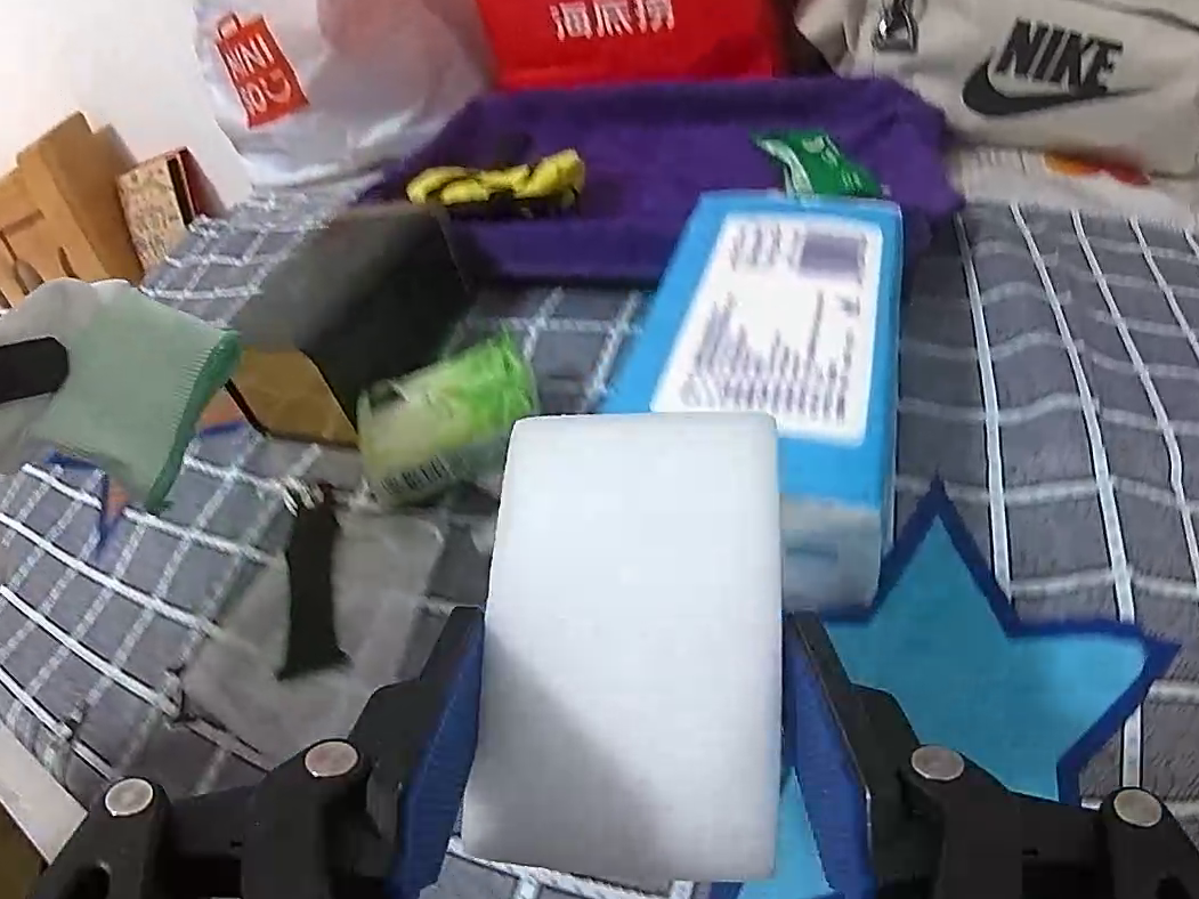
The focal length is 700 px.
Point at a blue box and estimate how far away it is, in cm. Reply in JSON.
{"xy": [776, 307], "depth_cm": 23.3}
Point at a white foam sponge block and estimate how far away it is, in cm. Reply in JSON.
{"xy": [630, 678], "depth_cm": 10.4}
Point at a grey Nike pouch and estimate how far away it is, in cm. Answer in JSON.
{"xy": [1042, 39], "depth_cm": 34.7}
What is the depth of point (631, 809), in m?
0.096
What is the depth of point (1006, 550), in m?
0.218
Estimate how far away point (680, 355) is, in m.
0.227
